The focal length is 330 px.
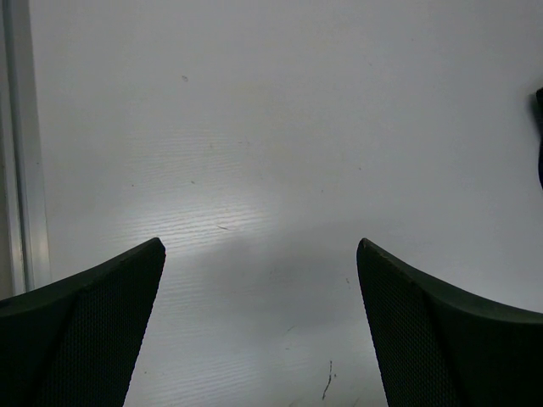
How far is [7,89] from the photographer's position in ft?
1.134

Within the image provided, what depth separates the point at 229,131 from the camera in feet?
1.190

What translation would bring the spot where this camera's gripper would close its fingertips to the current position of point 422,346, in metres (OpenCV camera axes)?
(0.044, 0.019, -0.066)

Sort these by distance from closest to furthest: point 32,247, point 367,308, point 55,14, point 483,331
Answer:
point 483,331 → point 367,308 → point 32,247 → point 55,14

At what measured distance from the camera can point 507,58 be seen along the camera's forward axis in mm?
413

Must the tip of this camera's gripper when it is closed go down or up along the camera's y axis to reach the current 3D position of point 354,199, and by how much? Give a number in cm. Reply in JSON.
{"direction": "up", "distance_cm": 2.4}

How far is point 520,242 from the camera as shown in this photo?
38.8 centimetres

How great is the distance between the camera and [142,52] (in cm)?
36.1

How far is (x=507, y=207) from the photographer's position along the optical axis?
0.391 m

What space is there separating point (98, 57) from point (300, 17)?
0.231 m

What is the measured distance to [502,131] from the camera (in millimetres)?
401

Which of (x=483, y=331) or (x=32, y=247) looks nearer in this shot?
(x=483, y=331)

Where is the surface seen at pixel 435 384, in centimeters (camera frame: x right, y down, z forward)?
(3.8, 4.2, 7.7)

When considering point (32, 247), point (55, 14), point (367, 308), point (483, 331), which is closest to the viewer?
point (483, 331)

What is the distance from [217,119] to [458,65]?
301 mm

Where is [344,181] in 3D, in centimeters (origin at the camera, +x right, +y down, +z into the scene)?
(8.2, -2.8, 37.1)

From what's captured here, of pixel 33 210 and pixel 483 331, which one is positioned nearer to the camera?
pixel 483 331

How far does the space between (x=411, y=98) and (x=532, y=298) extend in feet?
0.889

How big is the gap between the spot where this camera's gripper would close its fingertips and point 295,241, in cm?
21.2

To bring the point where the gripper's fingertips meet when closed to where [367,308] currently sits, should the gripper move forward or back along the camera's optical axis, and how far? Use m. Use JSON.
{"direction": "back", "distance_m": 0.019}

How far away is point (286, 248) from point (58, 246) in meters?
0.231

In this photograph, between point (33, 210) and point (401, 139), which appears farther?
point (401, 139)

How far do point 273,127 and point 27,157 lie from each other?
257mm

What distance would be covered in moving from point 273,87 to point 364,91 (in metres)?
0.106

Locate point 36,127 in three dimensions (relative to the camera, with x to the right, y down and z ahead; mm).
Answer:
(-244, -82, 342)

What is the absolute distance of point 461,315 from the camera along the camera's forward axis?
67 millimetres

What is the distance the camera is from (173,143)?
1.163 ft
